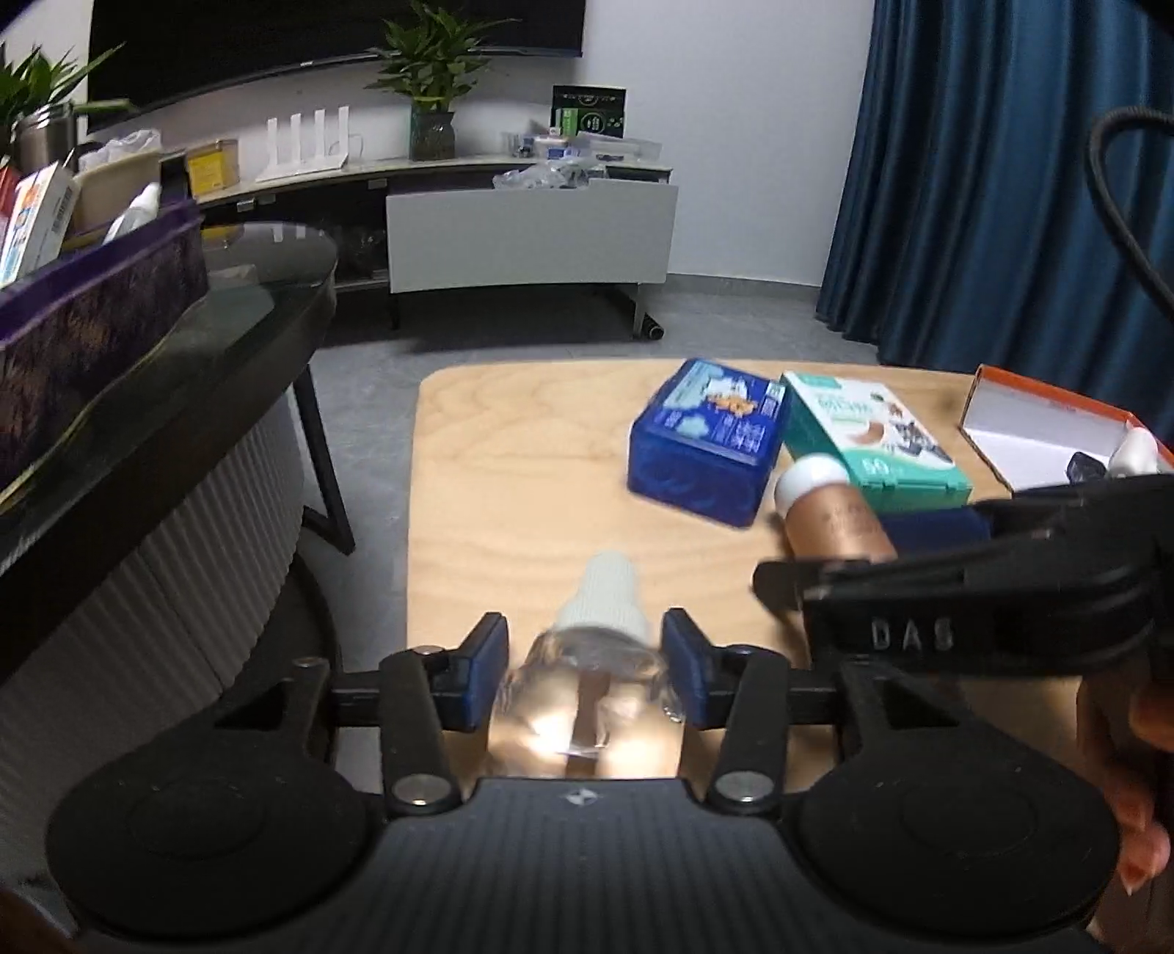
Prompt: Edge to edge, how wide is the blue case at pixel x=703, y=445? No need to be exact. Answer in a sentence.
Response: The width across the blue case at pixel x=703, y=445 works out to 2 in.

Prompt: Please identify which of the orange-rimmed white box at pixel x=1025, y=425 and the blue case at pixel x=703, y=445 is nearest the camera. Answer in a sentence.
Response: When the orange-rimmed white box at pixel x=1025, y=425 and the blue case at pixel x=703, y=445 are compared by distance to the camera, the closer is the blue case.

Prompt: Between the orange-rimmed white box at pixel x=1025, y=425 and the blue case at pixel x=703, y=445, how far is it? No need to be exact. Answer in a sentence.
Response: Measured point to point, the blue case at pixel x=703, y=445 and the orange-rimmed white box at pixel x=1025, y=425 are 11 in apart.

